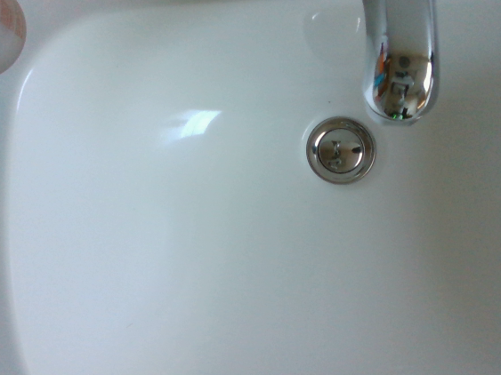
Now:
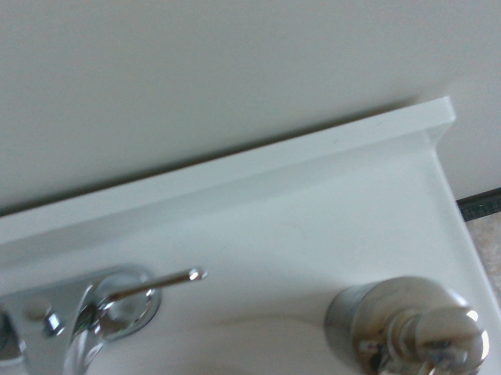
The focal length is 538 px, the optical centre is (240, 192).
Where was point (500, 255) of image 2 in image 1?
out of view
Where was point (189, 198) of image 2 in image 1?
out of view
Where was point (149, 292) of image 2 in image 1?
out of view
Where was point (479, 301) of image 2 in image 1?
out of view
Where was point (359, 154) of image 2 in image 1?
out of view
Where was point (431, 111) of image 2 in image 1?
out of view
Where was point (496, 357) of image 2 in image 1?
out of view
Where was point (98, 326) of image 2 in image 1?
out of view
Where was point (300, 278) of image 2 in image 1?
out of view
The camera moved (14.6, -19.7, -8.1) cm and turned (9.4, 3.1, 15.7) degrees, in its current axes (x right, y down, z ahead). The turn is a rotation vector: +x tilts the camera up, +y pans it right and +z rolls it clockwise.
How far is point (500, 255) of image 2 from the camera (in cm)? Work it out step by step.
In image 1: out of view, so can't triangulate
Estimated depth ≈ 127.3 cm
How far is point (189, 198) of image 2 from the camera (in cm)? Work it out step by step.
In image 1: out of view, so can't triangulate
Estimated depth ≈ 39.3 cm
